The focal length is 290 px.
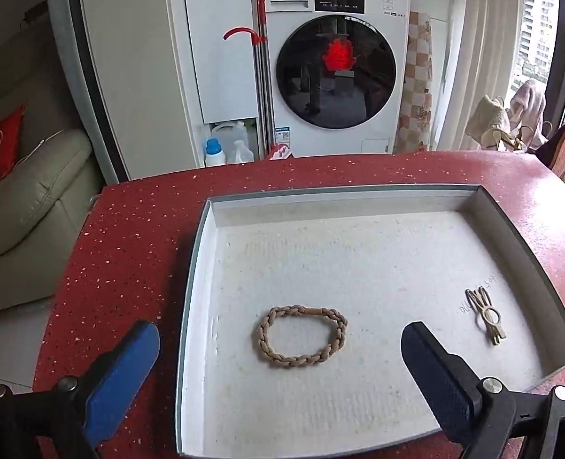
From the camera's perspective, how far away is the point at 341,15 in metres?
0.84

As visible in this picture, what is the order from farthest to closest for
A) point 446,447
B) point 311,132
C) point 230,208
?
point 311,132
point 230,208
point 446,447

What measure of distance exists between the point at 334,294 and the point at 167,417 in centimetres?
15.1

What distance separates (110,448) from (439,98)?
64.05 inches

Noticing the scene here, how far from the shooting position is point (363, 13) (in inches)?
32.87

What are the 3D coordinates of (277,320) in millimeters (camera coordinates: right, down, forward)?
(-4, 65, 201)

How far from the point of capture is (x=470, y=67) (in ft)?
2.79

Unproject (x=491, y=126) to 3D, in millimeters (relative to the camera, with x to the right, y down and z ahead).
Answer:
(617, -311, 653)

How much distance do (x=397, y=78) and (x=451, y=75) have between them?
398 millimetres

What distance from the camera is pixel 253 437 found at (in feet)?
0.46

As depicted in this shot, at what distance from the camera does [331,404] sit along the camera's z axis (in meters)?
0.15

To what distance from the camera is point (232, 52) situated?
36.73 inches

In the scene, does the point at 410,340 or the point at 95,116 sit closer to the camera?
the point at 410,340

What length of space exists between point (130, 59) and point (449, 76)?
1.39 m

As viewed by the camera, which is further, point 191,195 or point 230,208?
point 191,195

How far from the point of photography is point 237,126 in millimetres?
1158

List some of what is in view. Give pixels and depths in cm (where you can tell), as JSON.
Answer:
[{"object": "cream rabbit-shaped hair clip", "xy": [488, 316], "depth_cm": 18.0}, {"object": "shallow white tray", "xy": [201, 275], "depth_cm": 20.8}, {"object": "tan braided bracelet", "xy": [300, 336]}, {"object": "sofa", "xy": [3, 219]}, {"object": "washing machine", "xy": [335, 64], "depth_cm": 97.8}]

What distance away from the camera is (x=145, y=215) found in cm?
30.4
